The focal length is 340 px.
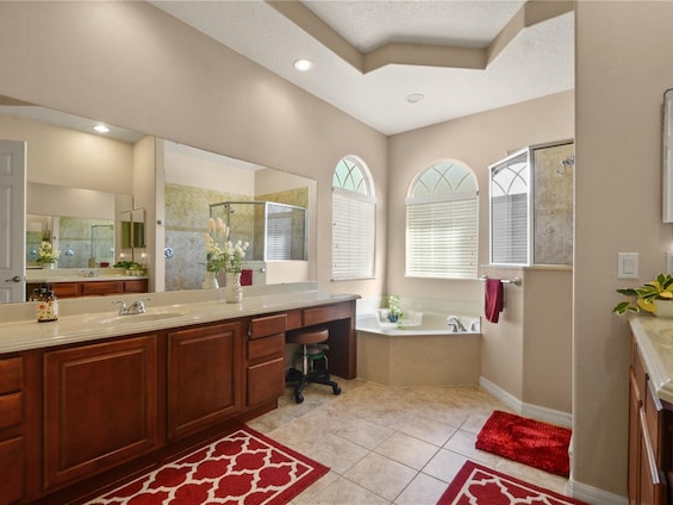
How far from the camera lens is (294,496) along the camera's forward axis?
1681mm

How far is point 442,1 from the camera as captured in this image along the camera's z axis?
234cm

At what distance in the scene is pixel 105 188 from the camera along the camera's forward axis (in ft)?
6.98

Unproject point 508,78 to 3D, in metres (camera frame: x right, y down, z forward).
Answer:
(1.51, -1.54, 3.04)

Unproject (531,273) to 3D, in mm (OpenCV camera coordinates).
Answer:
(1488, 159, 2634)

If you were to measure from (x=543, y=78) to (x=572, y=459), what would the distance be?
2.95 meters

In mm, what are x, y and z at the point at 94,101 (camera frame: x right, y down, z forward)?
(-1421, -884, 1953)

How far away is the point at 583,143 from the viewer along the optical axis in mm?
1689

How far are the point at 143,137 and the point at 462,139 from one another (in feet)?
10.7

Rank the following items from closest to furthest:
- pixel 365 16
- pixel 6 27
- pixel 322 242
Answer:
pixel 6 27 → pixel 365 16 → pixel 322 242

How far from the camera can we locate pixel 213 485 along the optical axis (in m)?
1.74

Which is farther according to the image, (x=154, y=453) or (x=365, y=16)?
(x=365, y=16)

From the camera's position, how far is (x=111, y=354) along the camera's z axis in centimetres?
163

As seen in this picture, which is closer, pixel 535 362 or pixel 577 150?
pixel 577 150

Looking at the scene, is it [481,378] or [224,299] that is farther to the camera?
[481,378]

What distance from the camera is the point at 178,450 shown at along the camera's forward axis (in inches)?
79.6

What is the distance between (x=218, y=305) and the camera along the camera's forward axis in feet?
8.08

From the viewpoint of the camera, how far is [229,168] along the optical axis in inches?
107

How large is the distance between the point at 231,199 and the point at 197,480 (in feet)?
6.28

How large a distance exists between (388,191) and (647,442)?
373cm

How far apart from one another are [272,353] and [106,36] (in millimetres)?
2263

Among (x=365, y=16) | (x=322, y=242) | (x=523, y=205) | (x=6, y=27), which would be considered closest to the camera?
(x=6, y=27)

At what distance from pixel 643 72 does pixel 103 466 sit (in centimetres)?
311
